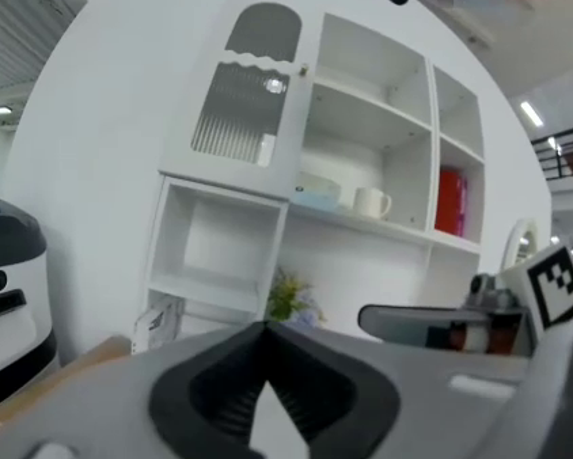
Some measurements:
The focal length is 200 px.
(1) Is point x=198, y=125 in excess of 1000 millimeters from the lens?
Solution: no
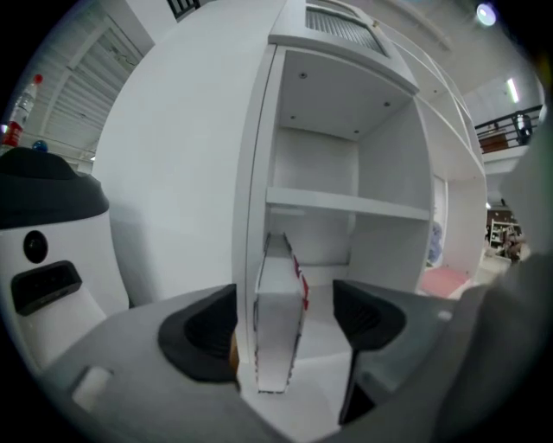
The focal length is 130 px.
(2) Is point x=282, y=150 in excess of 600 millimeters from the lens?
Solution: no
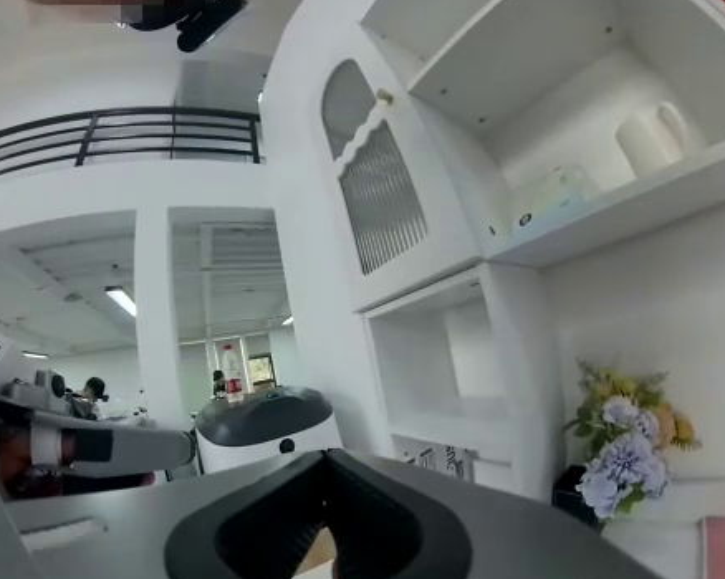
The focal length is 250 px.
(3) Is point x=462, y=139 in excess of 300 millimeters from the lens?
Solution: yes
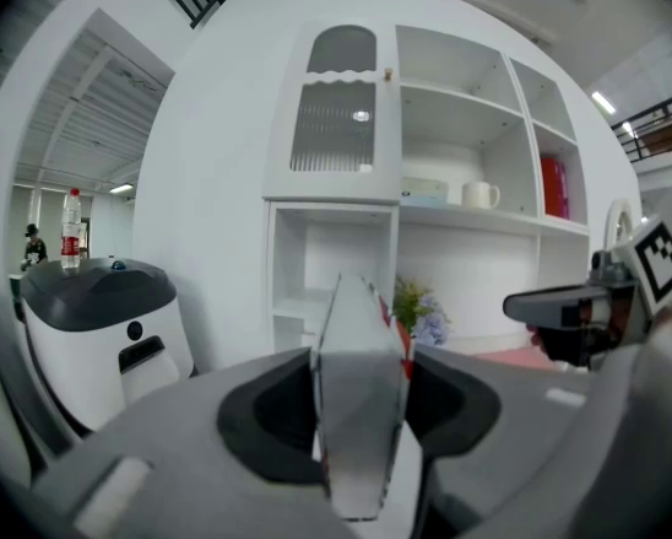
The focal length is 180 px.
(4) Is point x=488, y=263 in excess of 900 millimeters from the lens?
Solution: no
